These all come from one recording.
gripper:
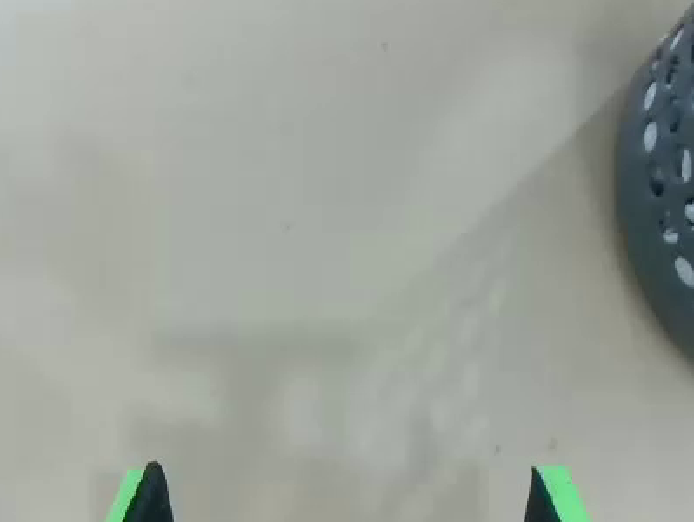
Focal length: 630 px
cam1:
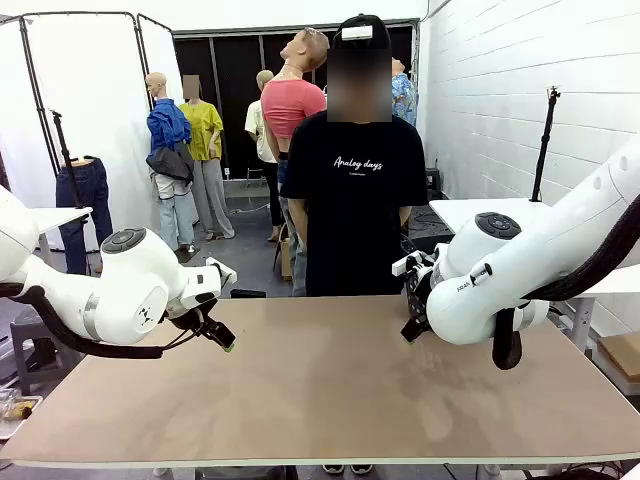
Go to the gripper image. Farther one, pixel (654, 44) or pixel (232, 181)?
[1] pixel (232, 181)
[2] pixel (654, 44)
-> 2
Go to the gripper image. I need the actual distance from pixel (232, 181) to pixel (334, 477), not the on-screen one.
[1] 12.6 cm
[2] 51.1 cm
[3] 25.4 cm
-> 1
